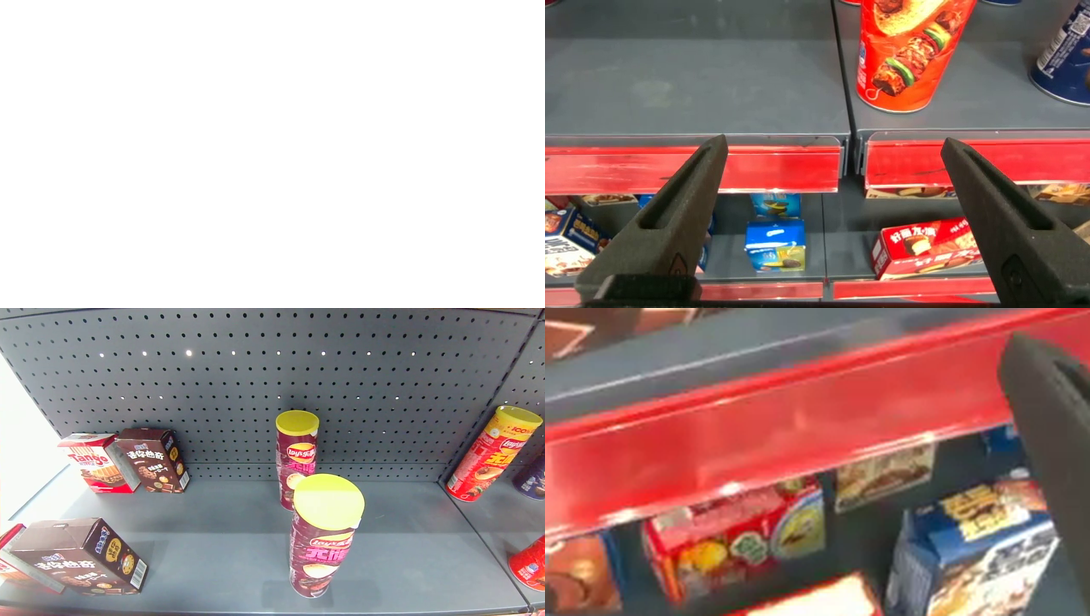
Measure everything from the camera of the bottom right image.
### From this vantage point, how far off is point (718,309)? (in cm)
22.3 centimeters

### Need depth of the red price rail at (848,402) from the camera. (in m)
0.229 meters

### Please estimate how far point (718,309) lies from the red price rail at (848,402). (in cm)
5.3 centimeters

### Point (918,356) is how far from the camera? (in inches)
9.0 inches

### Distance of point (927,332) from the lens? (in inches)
9.2 inches

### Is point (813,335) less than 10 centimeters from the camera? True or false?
false

